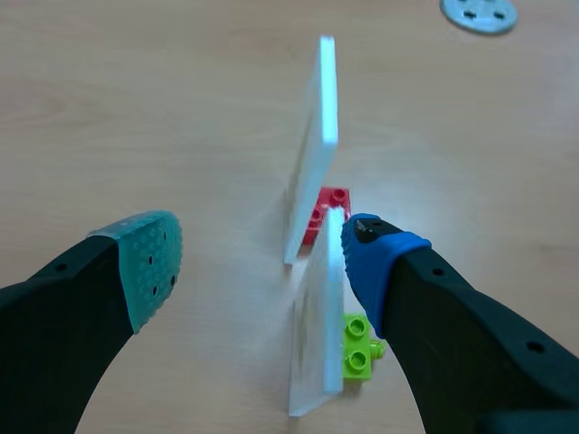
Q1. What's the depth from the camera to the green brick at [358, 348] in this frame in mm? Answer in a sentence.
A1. The range from the camera to the green brick at [358, 348] is 210 mm.

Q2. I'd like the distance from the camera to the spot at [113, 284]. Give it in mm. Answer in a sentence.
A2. The spot at [113, 284] appears at a camera distance of 106 mm.

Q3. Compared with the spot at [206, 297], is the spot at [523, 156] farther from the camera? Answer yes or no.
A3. yes

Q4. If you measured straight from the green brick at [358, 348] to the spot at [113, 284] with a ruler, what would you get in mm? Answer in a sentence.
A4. A string stretched from the green brick at [358, 348] to the spot at [113, 284] would measure 146 mm.

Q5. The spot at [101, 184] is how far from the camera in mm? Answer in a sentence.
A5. Relative to the camera, the spot at [101, 184] sits at a depth of 260 mm.

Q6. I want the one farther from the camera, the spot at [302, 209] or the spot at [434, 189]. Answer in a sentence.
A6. Seen from the camera, of the spot at [302, 209] and the spot at [434, 189] the further one is the spot at [434, 189].

